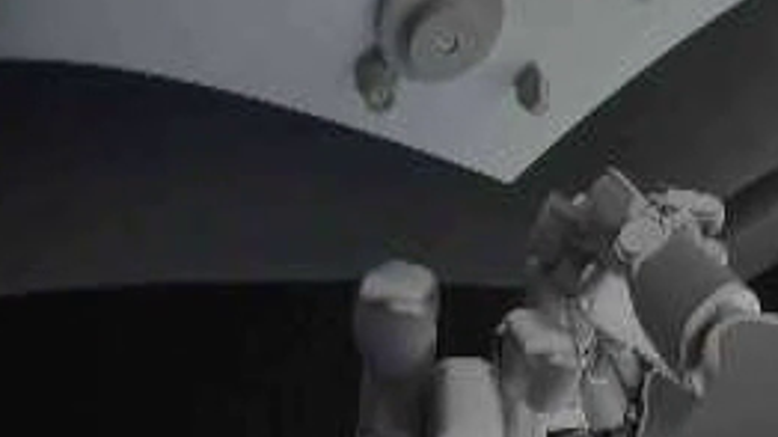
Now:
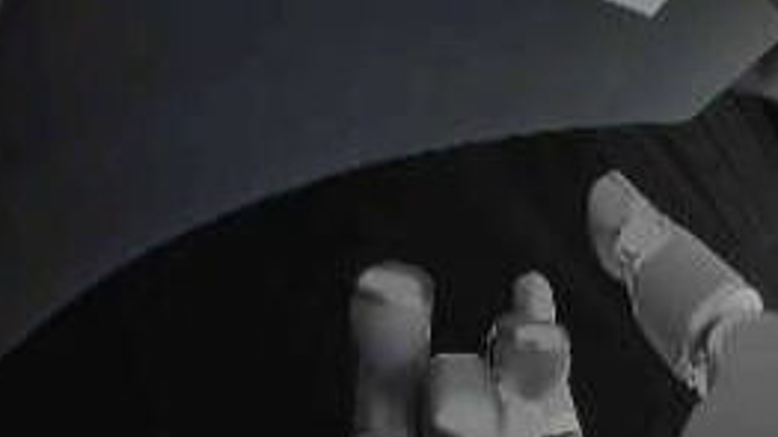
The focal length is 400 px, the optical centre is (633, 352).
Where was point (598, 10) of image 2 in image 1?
[433, 168]
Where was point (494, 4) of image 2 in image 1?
[289, 144]
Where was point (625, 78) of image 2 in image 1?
[486, 244]
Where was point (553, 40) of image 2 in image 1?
[379, 193]
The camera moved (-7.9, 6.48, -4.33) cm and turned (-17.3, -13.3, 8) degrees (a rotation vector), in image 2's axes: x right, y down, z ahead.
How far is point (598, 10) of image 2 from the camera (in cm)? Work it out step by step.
Same point in image 1: (433, 168)
Lens distortion: too large to triangulate
Depth by eye ≈ 29.8 cm
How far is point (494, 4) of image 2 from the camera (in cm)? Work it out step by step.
Same point in image 1: (289, 144)
Lens distortion: too large to triangulate
Depth by eye ≈ 21.9 cm
